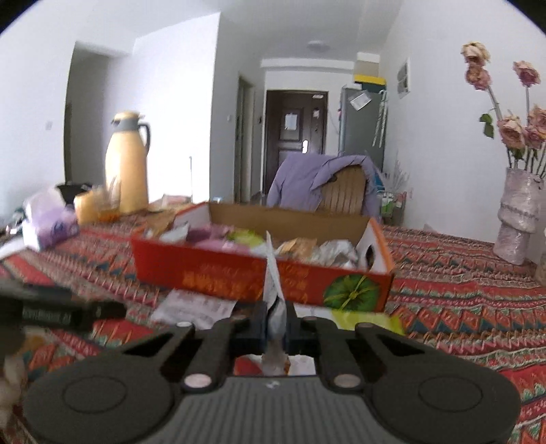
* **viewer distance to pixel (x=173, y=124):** 2629 mm.
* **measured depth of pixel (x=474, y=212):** 836 mm.
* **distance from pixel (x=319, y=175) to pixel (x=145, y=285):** 1035 mm.
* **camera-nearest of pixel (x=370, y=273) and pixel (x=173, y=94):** Pixel (x=370, y=273).
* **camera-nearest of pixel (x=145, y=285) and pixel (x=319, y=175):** Pixel (x=145, y=285).
